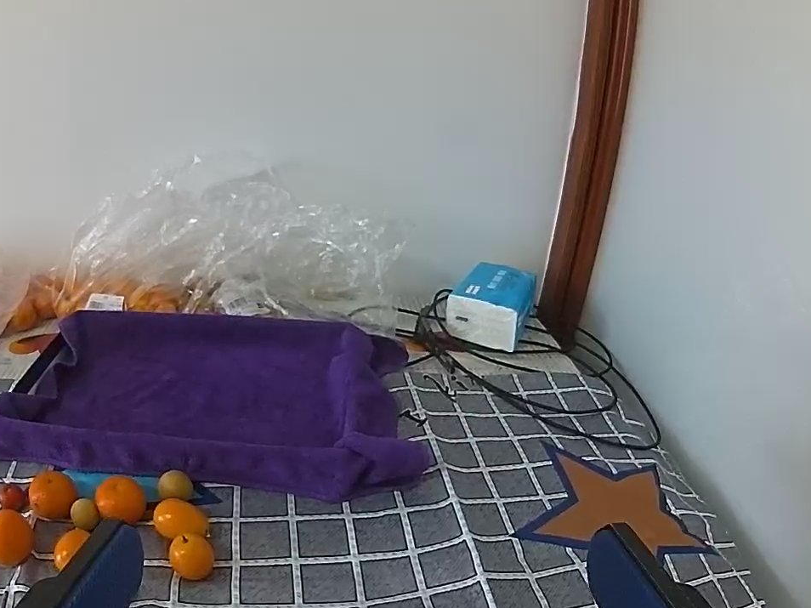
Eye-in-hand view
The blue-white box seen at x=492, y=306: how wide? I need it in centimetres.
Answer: 10.0 centimetres.
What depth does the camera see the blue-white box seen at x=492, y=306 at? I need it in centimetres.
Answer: 59.9 centimetres.
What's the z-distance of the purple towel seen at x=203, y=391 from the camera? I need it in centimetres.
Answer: 49.7 centimetres.
